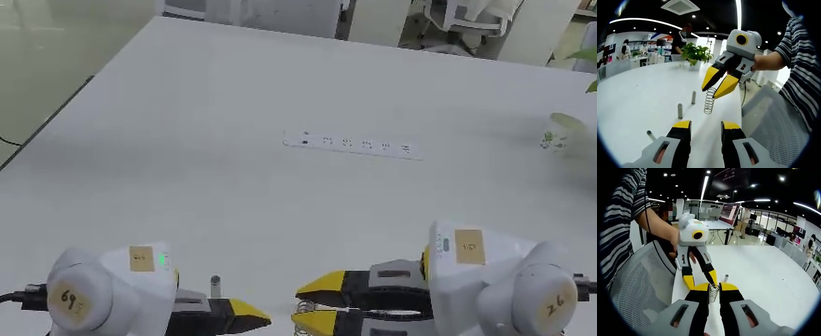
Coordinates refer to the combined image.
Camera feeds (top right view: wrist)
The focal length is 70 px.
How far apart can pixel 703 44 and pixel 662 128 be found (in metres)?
5.812

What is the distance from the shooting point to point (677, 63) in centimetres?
111.6

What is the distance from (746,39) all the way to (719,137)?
0.854 ft

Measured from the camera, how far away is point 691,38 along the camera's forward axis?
4887mm

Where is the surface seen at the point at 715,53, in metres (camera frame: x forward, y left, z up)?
(4.838, -0.528, 2.301)

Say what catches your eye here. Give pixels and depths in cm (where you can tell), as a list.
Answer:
- pin (679,110): 20.4 cm
- spring (709,101)

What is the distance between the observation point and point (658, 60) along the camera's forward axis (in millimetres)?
2312

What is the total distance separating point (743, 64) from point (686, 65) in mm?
995

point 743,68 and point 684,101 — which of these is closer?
point 743,68

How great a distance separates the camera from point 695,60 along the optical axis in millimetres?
769

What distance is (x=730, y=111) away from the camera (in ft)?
0.976

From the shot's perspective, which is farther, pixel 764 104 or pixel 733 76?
pixel 764 104

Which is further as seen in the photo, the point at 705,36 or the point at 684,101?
the point at 705,36

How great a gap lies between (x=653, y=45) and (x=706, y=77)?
4.986 metres

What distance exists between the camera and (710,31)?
3.897 m

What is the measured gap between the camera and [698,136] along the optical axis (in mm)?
172

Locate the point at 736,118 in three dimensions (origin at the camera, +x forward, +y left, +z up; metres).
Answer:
(0.262, -0.112, -0.124)

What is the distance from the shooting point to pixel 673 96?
314 millimetres
